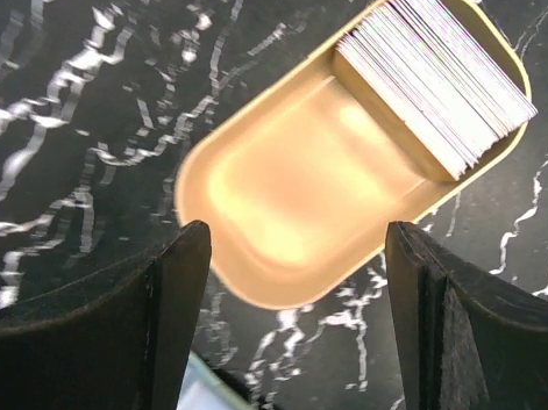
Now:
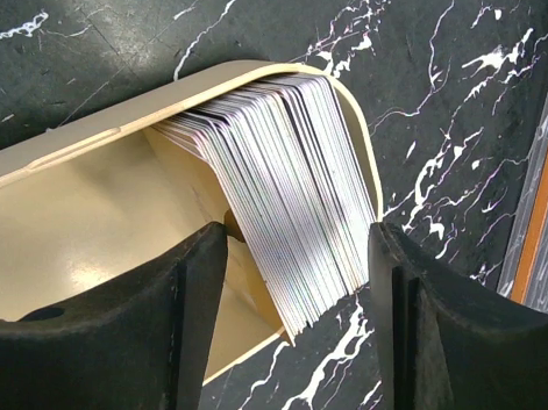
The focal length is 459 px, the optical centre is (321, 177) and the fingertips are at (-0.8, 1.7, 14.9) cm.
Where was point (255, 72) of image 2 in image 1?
[380, 0]
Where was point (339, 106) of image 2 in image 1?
out of view
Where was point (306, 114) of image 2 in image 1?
[410, 7]
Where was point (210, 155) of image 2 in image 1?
[349, 52]
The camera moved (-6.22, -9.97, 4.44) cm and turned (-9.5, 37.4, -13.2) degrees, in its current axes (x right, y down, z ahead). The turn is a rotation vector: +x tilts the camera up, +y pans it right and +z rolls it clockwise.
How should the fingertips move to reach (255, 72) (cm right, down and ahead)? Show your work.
Match in image 1: (380, 0)
Lens distortion: small
Corrected for the turn = (380, 0) rotated by (9.5, -37.4, 13.2) degrees = (111, -140)
Parallax in y = -140 - 72 = -212 px
Pixels from centre = -140 - 177 = -317 px
Depth = (focal length * move down - pixels from centre * move ahead) / parallax = (459 * (-9.97) - (-317) * 4.44) / (-212) = (-4576.23 - (-1407.48)) / (-212) = -3168.75 / (-212) = 14.9 cm
Right of the camera = (x - centre x) * depth / focal length = (255 - 321) * 14.9 / 459 = -2.1 cm
Down from the camera = (y - centre y) * depth / focal length = (72 - 177) * 14.9 / 459 = -3.4 cm
Offset = (right, down, depth) - fingertips = (-2.1, -3.4, 14.9) - (-0.8, 1.7, 14.9) = (-1.3, -5.1, 0.0) cm
Between the fingers? no
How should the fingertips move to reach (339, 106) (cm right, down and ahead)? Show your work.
Match in image 1: out of view, so can't triangulate
Depth ≈ 15.0 cm
Right of the camera = (x - centre x) * depth / focal length = (339 - 321) * 15.0 / 459 = 0.6 cm
Down from the camera = (y - centre y) * depth / focal length = (106 - 177) * 15.0 / 459 = -2.3 cm
Offset = (right, down, depth) - fingertips = (0.6, -2.3, 15.0) - (-0.8, 1.7, 14.9) = (1.4, -4.0, 0.1) cm
Between the fingers? no
